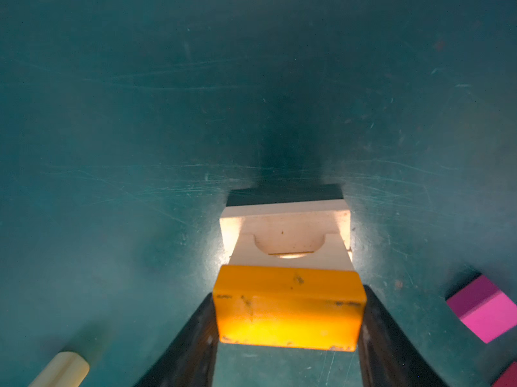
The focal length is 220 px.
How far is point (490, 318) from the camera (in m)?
0.14
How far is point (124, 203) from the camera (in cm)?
14.0
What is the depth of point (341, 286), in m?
0.08
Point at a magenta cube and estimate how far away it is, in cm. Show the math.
Pixel: (485, 309)
Edge pixels: (467, 327), (503, 293)
Apparent size = sqrt((503 - 467)**2 + (327 - 293)**2) = 50 px
True size ~ 3.0 cm
Distance from the camera = focal length * true size / apparent size = 220 * 3.0 / 50 = 13.2 cm
